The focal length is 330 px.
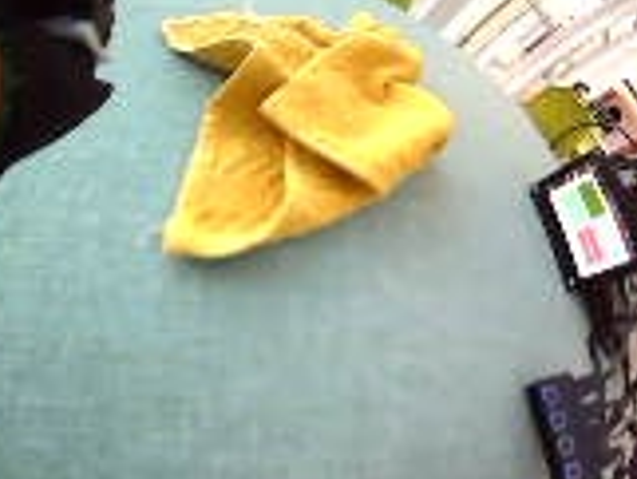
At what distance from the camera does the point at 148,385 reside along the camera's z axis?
92 millimetres

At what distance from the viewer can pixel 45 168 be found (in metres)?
0.114

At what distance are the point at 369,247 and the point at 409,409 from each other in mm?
84

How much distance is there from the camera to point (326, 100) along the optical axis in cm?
17.2

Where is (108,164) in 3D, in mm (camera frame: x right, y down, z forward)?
(-93, -41, 129)

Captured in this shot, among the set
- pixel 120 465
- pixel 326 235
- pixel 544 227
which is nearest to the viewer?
pixel 120 465

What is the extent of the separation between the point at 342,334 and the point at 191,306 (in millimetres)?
65

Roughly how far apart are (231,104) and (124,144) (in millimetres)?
56

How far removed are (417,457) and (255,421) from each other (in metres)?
0.082

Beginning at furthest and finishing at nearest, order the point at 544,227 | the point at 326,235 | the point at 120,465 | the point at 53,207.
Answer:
the point at 544,227
the point at 326,235
the point at 53,207
the point at 120,465

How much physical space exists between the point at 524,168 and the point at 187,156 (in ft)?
1.299

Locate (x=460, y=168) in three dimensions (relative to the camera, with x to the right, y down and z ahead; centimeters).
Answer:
(12.1, -6.7, 26.5)

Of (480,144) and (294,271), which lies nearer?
(294,271)

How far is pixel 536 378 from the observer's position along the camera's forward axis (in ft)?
0.625

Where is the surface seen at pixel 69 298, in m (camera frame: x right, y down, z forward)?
(-0.091, 0.015, 0.094)

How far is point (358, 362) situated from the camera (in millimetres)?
135

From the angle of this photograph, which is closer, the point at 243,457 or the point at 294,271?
the point at 243,457

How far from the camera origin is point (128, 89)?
157mm

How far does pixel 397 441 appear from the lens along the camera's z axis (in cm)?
12.3

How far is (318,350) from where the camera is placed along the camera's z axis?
0.128 m

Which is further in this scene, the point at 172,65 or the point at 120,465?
the point at 172,65

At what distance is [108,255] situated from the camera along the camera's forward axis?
0.358ft

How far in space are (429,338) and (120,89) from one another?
222 millimetres
